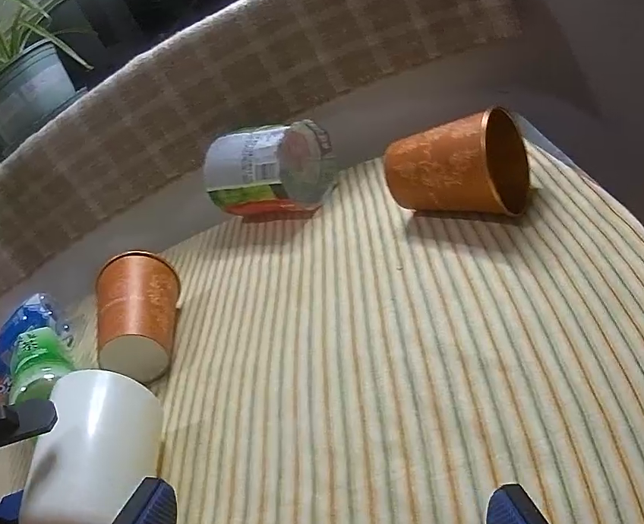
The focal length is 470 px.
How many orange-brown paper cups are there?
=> Two
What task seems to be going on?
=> The gripper seems to be picking up or moving a white cup-like object on a striped cloth.
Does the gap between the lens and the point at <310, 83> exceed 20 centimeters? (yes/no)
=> Yes.
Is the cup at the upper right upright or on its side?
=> It is lying on its side.
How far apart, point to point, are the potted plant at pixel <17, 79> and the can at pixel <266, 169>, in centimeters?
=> 42 centimeters.
